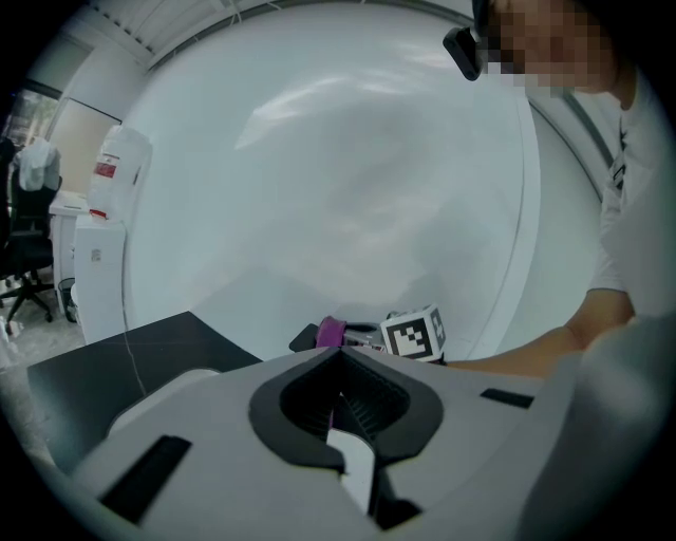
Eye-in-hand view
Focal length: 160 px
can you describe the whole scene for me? this is a fisheye view from a gripper, with its grey body and black jaws filling the bottom of the photo and a white wall or board behind. a person in a white top is on the right with their face blurred out, and near their arm there's a white cube with black square markers next to something purple. on the left there's a dark tabletop, a water dispenser with a big bottle on top, and a black office chair.
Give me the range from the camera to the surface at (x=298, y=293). Around 355 millimeters.
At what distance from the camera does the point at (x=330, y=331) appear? Around 277 millimeters.
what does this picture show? it's a wide fisheye shot from a gripper in an office-like room, with a person on the right, a marker cube near the middle, and a water dispenser and office chair off to the left.
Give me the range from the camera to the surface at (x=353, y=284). Around 342 millimeters.
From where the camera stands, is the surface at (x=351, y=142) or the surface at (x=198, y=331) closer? The surface at (x=351, y=142).
